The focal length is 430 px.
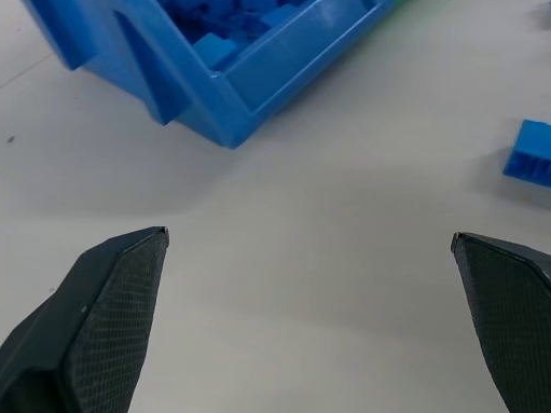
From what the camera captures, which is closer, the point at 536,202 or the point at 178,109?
the point at 536,202

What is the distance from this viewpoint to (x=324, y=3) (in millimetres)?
196

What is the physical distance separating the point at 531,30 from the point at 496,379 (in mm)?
226

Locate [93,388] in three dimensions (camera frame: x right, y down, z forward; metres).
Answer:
(-0.027, 0.027, 0.063)

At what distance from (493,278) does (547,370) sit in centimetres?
2.1

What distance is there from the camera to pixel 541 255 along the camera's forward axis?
7.7cm

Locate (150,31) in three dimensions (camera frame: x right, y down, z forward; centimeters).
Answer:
(-4.7, -6.6, 16.2)

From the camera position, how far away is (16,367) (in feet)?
0.181

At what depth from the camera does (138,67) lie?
0.624 feet

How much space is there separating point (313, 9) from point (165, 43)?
0.234ft

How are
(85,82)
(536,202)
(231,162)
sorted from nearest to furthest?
(536,202)
(231,162)
(85,82)

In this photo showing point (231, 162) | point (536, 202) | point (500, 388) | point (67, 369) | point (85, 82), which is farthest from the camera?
point (85, 82)

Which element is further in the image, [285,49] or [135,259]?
[285,49]

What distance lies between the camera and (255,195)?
0.638 ft

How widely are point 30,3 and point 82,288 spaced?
232 millimetres

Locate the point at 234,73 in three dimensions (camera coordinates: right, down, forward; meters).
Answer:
(-0.017, -0.054, 0.175)

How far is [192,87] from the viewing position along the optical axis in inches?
6.61

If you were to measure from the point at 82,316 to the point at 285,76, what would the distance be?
0.149 metres

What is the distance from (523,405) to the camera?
0.072 metres

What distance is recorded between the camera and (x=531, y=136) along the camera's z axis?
0.170 metres

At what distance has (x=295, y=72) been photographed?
190 mm

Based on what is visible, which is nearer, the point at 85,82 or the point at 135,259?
the point at 135,259
